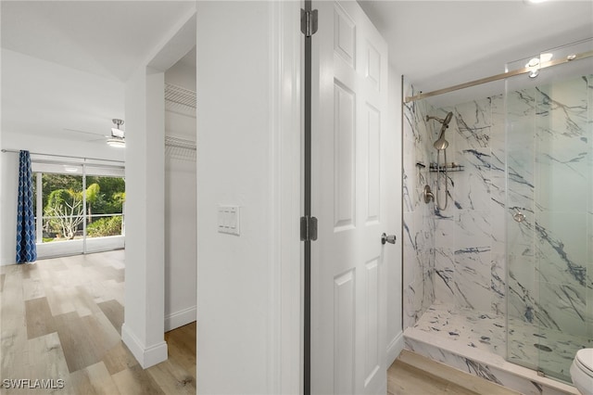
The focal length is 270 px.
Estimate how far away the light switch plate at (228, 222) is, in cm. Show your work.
Edge pixels: (228, 205), (228, 234)
True size: about 11.7 cm
Apparent size = 234 - 205 = 29 px
Depth = focal length * true size / apparent size = 270 * 11.7 / 29 = 108.9 cm
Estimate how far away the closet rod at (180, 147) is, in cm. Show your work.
Edge pixels: (165, 145), (196, 149)
True size: about 30.4 cm
Apparent size = sqrt((196 - 165)^2 + (149 - 145)^2) = 31 px
Depth = focal length * true size / apparent size = 270 * 30.4 / 31 = 264.8 cm
